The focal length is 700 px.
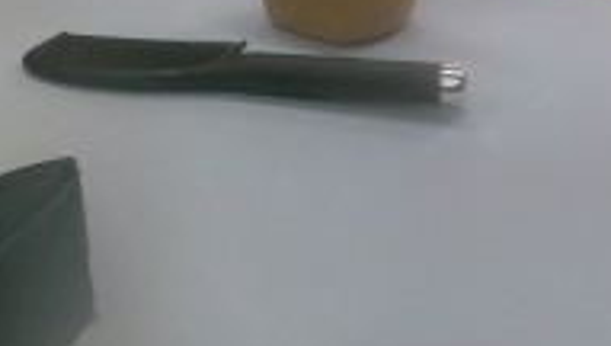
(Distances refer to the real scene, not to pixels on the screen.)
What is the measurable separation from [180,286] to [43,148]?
0.105m

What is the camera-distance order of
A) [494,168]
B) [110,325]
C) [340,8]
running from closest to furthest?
[110,325]
[494,168]
[340,8]

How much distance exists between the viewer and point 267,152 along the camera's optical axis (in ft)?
0.916

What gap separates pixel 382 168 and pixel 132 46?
156mm

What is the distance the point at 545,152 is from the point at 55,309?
22.5 cm

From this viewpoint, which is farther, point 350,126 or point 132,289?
point 350,126

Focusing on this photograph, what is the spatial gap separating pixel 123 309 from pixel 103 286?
0.49 inches

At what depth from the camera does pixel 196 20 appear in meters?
0.393

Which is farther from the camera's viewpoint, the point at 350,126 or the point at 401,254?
the point at 350,126

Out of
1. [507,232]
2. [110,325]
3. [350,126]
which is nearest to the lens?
[110,325]

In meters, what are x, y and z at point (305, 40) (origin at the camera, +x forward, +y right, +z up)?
(0.367, 0.001, 0.071)

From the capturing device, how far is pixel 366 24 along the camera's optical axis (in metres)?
0.350

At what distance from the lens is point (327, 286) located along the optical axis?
21.6 cm

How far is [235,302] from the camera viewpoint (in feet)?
0.696

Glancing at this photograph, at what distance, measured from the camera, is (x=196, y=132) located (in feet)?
0.962

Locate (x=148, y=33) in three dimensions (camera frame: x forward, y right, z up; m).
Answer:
(0.378, -0.083, 0.075)

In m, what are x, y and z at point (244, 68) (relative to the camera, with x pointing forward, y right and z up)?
(0.314, -0.027, 0.047)

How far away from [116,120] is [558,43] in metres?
0.222

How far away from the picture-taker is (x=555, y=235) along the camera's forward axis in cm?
22.9

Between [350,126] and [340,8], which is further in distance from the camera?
[340,8]

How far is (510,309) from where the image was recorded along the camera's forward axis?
203mm

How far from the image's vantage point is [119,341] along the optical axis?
0.202 metres

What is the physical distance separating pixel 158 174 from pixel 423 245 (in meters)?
0.105
